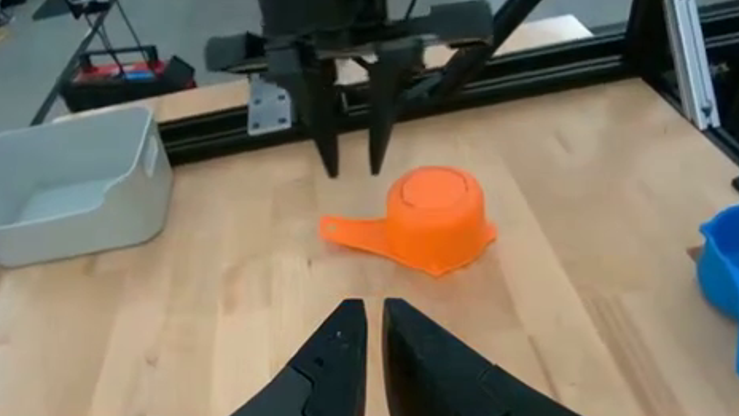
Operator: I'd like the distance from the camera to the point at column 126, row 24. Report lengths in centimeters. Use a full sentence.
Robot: In camera coordinates, the point at column 126, row 24 has a depth of 309.2 cm.
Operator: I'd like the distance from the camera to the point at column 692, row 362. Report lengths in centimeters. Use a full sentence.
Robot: In camera coordinates, the point at column 692, row 362 has a depth of 34.5 cm.
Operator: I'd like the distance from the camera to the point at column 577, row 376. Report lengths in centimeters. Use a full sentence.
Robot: In camera coordinates, the point at column 577, row 376 has a depth of 34.5 cm.
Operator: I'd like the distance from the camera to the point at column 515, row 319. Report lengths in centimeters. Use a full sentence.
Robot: In camera coordinates, the point at column 515, row 319 has a depth of 38.3 cm.
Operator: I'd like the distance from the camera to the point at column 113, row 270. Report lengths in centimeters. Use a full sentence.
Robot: In camera coordinates, the point at column 113, row 270 has a depth of 47.0 cm.
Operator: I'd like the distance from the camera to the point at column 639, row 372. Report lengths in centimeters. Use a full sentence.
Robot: In camera coordinates, the point at column 639, row 372 has a depth of 34.3 cm.
